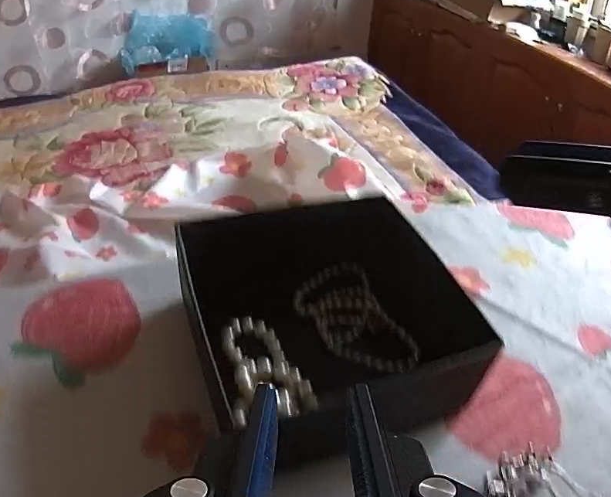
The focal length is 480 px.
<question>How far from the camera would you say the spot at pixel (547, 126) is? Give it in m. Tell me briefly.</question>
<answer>Measured from the camera, the spot at pixel (547, 126) is 1.370 m away.</answer>
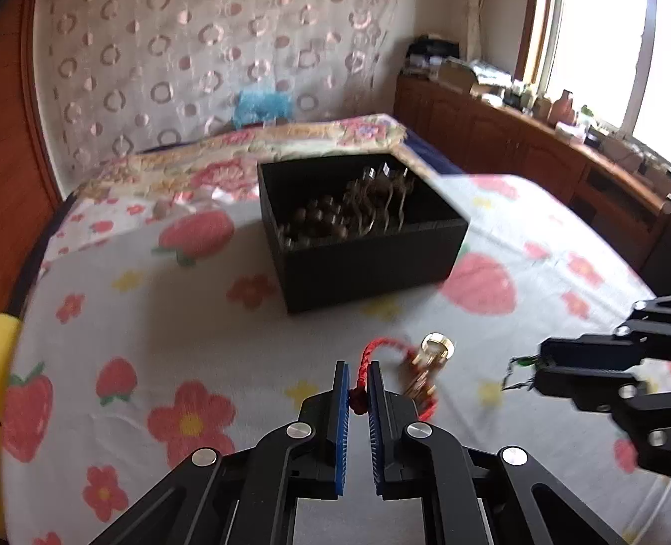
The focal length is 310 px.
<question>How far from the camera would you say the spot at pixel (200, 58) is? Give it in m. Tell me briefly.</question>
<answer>Measured from the camera, the spot at pixel (200, 58) is 1.371 m away.</answer>
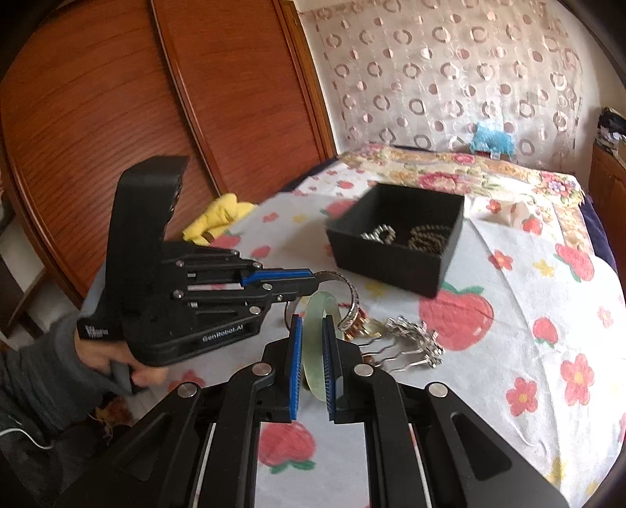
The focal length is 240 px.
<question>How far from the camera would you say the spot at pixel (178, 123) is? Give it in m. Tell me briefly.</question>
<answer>Measured from the camera, the spot at pixel (178, 123) is 0.698 m away.</answer>
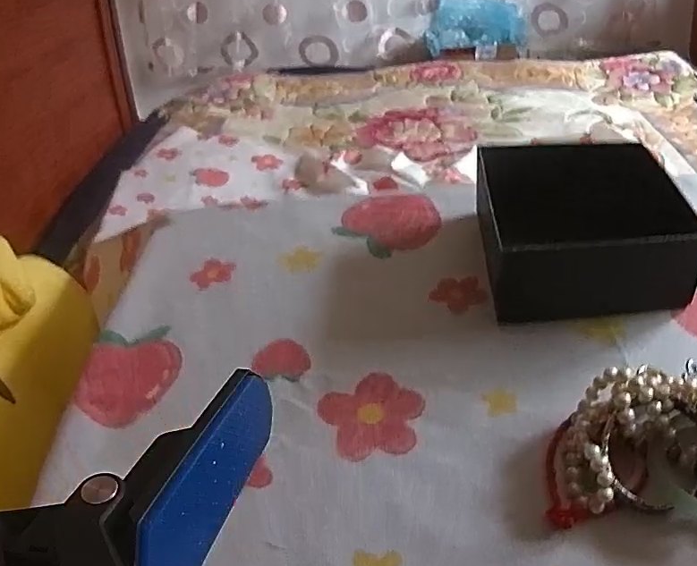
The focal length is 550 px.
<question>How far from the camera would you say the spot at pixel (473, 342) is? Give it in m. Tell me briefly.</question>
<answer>Measured from the camera, the spot at pixel (473, 342) is 0.309 m away.</answer>
